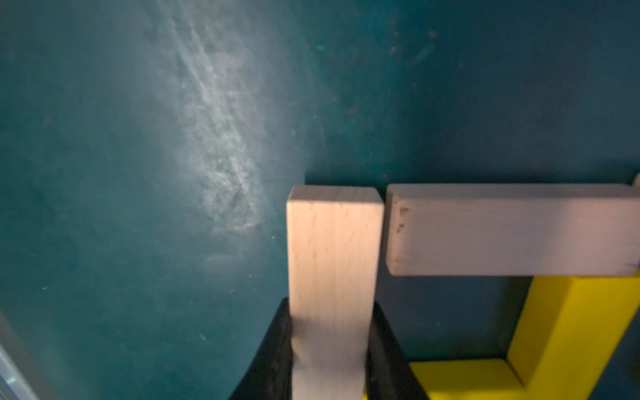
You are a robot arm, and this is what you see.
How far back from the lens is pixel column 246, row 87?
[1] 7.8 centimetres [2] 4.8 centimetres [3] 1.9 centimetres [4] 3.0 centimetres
1
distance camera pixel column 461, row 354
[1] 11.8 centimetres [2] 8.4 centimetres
1
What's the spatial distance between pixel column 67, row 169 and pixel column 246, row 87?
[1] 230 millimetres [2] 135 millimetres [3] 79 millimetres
3
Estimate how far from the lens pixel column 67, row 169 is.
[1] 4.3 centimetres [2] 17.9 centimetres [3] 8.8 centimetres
3
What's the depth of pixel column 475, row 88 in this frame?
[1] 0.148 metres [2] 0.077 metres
2
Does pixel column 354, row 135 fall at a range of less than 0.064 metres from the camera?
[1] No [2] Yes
1
